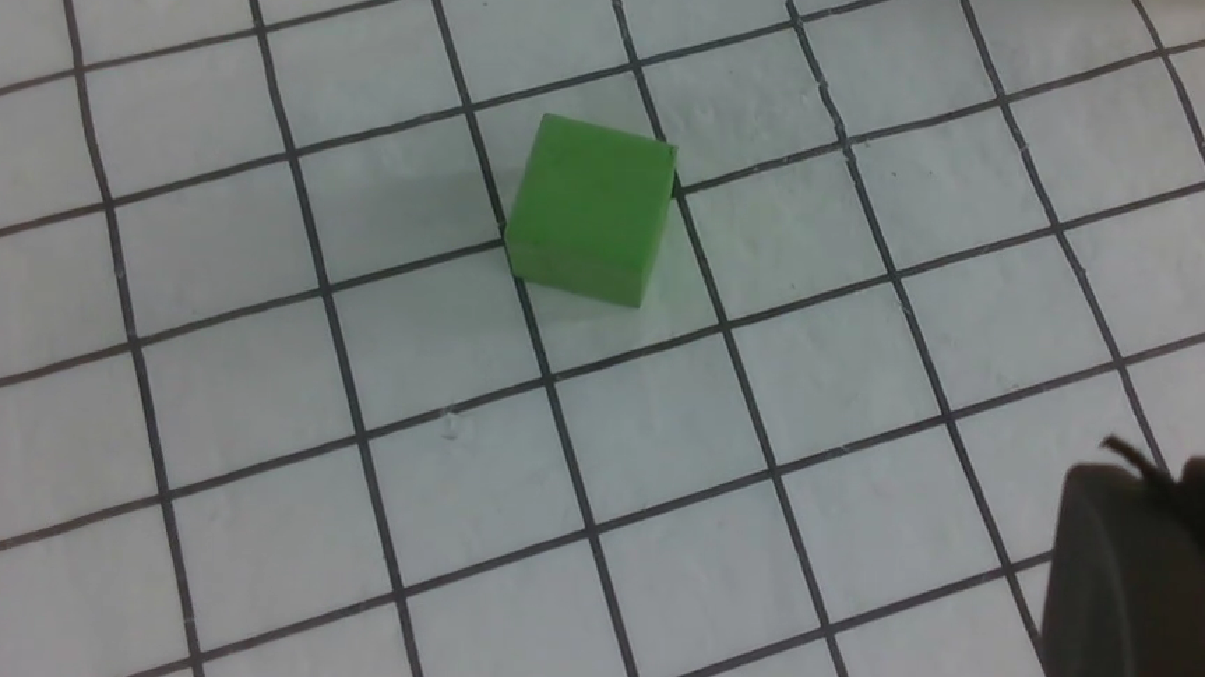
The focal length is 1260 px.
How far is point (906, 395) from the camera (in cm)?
33.1
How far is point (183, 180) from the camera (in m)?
0.34
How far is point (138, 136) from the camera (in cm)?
34.2
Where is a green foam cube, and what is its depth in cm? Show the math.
Location: (594, 198)
Edges: (569, 290), (609, 129)
Span in the image = √((609 - 569)² + (290 - 129)²) = 166 px
Real span ≈ 4.4 cm
Depth = focal length × real span / span in the image = 1260 × 4.4 / 166 = 33.4 cm
